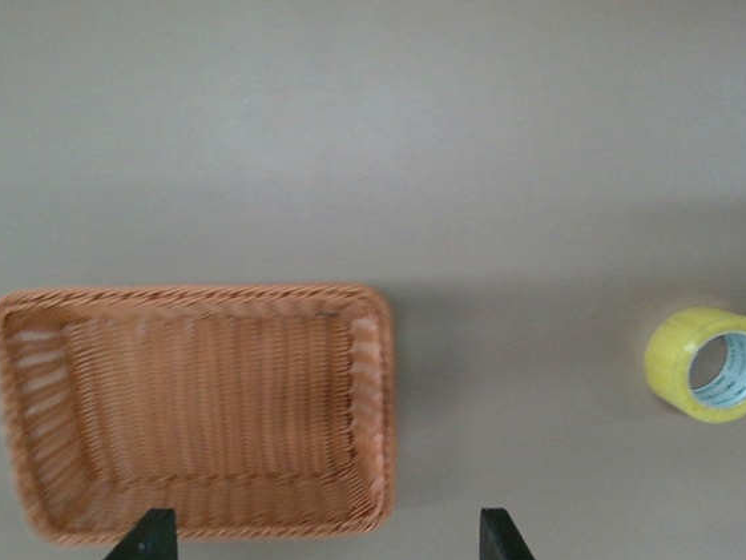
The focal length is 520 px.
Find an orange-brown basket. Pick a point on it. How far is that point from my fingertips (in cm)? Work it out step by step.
Where the fingertips would meet: pixel (329, 520), depth ≈ 16.4 cm
Orange-brown basket: pixel (198, 399), depth ≈ 51.5 cm
Forward = object depth − fingertip depth = 51.5 − 16.4 = 35.1 cm
Right of the fingertips ≈ -15.3 cm
Down from the fingertips ≈ 1.2 cm
Total distance = √(forward² + right² + down²) = √(35.1² + (-15.3)² + 1.2²) = 38.3 cm
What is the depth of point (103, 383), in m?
0.505
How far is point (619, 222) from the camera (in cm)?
50.3
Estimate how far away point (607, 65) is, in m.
0.469
